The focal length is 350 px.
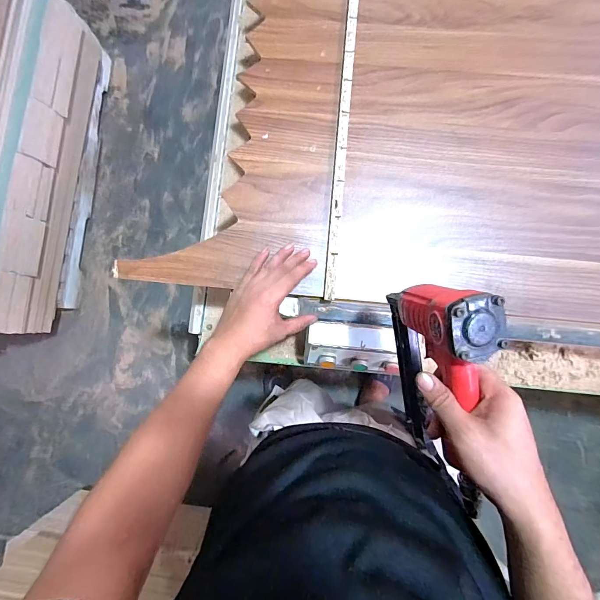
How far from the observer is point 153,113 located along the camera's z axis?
152.6cm

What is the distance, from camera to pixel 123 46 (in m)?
1.525

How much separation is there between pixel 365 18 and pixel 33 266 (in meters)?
1.241

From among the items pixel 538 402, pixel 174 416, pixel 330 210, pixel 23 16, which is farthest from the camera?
pixel 538 402

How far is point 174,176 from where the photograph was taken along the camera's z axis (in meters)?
1.488

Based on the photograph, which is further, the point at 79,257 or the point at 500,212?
the point at 79,257

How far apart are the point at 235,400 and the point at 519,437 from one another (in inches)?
46.99

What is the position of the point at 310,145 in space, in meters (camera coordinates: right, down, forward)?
(0.016, -0.256, 0.573)

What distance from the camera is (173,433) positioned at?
40.3cm

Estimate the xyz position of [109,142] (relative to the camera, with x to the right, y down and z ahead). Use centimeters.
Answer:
(-83.6, -69.1, 150.3)

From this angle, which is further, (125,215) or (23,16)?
(125,215)

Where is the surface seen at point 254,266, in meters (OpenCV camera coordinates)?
(-0.071, -0.052, 0.541)

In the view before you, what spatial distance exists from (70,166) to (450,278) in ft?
4.736

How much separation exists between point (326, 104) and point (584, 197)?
44.1 cm

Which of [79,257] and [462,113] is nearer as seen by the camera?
[462,113]

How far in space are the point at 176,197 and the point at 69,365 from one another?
0.811m

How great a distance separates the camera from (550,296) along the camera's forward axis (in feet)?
1.794

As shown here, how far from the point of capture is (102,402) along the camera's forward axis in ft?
4.574

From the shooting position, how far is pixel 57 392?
142.6 centimetres

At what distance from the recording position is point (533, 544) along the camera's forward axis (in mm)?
304

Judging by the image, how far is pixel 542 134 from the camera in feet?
1.859

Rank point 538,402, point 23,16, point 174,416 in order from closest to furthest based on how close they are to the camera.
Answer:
1. point 174,416
2. point 23,16
3. point 538,402

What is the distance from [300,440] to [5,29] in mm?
1419
